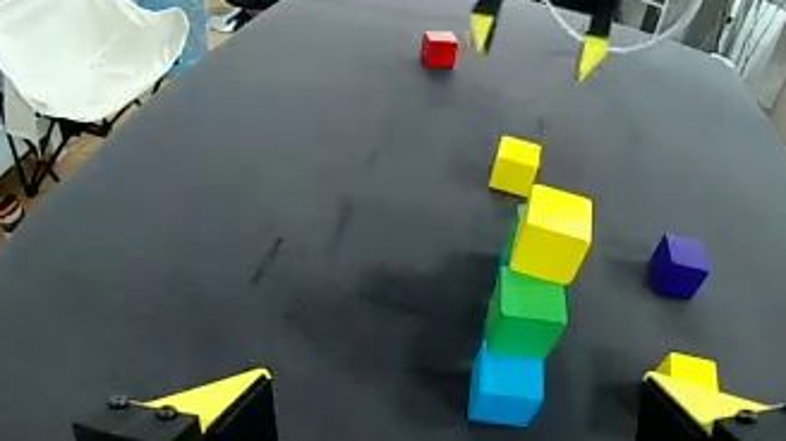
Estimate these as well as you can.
Prompt: What would you say the width of the yellow cube at 552,245 is? Measure in centimeters. No need to be exact. Just the number.
Response: 3

Prompt: What's the distance to the blue cube at 509,382 from the camera position? Measure in centimeters. No need to be exact. Just the number.
Response: 22

Prompt: Tell me how far it is between the purple cube at 679,267 and the green cube at 530,315. Measure in centimeters. No need to be exact. Just the number.
Response: 15

